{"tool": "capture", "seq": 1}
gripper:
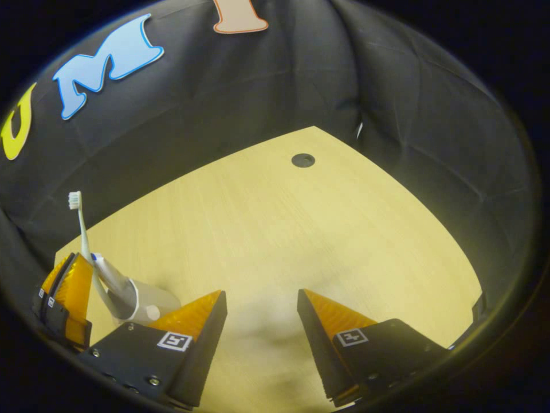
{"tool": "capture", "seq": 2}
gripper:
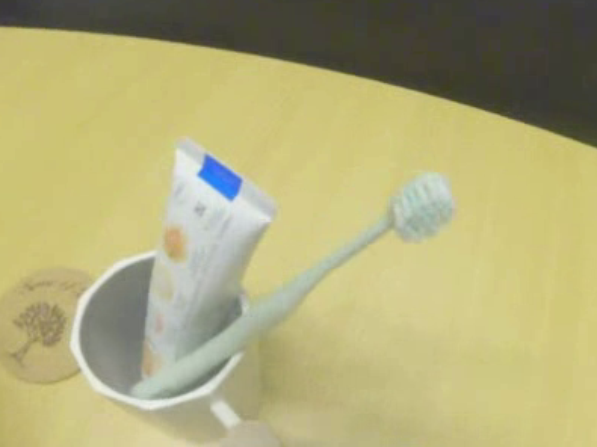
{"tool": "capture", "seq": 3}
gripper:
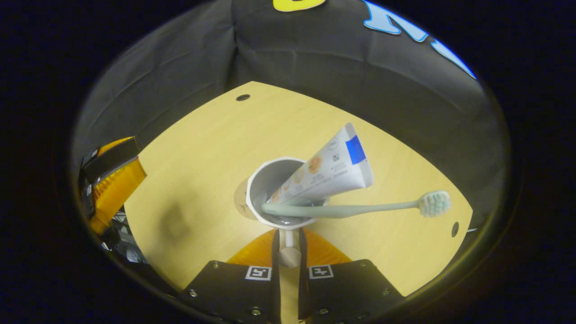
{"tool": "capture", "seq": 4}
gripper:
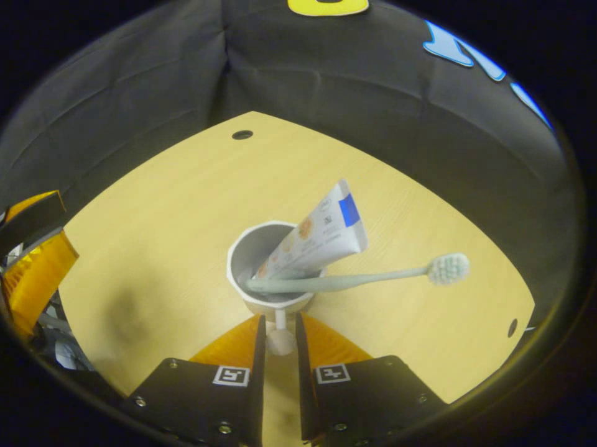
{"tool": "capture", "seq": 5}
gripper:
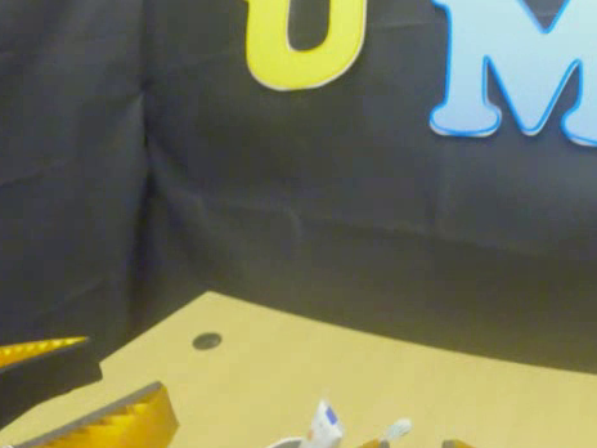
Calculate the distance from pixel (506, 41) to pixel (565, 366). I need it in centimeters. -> 56.2cm
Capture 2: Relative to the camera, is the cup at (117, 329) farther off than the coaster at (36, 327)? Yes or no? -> No
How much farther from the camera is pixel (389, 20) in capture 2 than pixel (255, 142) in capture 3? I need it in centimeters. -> 16.1cm
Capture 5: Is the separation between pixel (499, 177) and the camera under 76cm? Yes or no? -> Yes
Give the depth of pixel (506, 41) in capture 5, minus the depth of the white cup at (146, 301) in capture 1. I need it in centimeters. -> 30.9cm
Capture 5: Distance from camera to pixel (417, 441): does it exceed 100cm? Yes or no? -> No
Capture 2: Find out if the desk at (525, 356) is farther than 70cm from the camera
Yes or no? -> No
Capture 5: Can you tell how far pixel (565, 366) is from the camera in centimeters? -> 53.0cm
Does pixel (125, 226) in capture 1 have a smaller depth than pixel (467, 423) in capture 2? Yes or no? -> No
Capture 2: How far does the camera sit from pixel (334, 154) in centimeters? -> 41.5cm
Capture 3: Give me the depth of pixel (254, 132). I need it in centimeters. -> 35.4cm
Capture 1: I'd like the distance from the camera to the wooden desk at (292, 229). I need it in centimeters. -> 32.0cm
